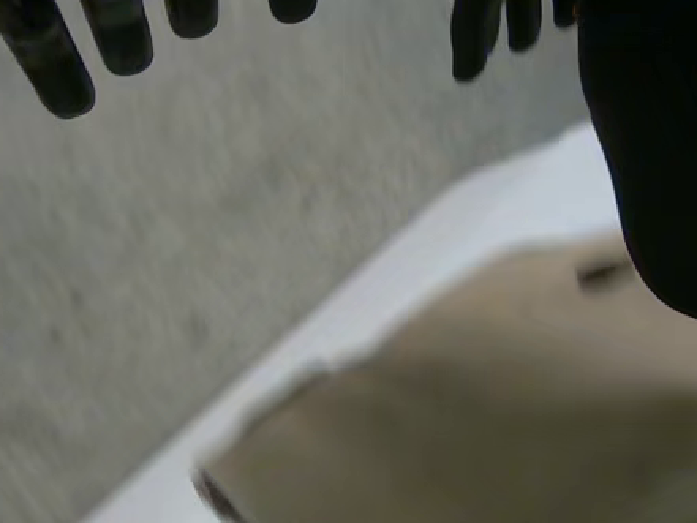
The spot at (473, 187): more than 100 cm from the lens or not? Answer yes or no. No.
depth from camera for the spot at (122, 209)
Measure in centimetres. 60.6 cm.
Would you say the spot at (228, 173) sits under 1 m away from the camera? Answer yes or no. Yes.
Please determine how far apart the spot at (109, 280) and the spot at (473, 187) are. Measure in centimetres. 45.4 cm.
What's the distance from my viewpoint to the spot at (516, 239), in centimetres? 52.8 cm.
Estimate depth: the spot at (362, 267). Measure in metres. 0.767 m.
